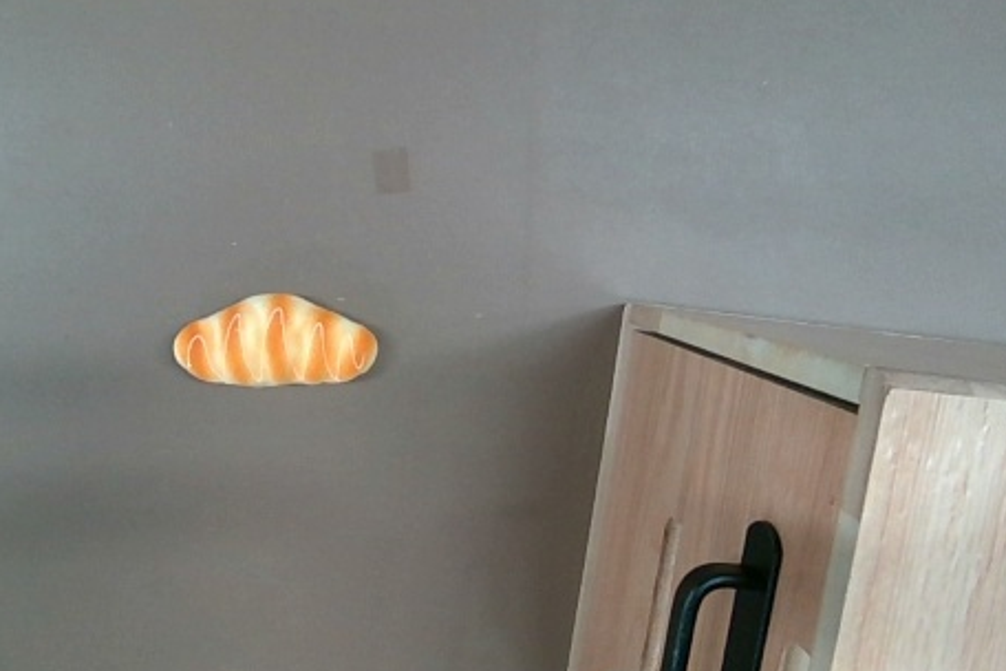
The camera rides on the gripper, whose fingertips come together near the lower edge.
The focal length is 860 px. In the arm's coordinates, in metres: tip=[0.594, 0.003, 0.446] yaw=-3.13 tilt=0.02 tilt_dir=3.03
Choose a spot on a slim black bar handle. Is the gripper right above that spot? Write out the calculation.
Slim black bar handle: pixel (737, 641)
Where the gripper would land: (374, 348)
Error right in the picture ≈ 0.159 m
Error up in the picture ≈ -0.098 m
Picture right, in the arm's axes = (cos(yaw), sin(yaw)) = (cos(-3.13), sin(-3.13)) = (-1.000, -0.012)
Picture up, in the arm's axes = (-sin(yaw), cos(yaw)) = (0.012, -1.000)
Move = error right · picture right + error up · picture up = 0.159 · (-1.000, -0.012) + (-0.098) · (0.012, -1.000) = (-0.160, 0.096) m
Goal = tip + move = (0.594, 0.003) + (-0.160, 0.096) = (0.434, 0.099) m
Distance to move = √((-0.160)² + 0.096²) = 0.187 m
Lined up (within 0.02 m)? 0.187 ≥ 0.02, so no
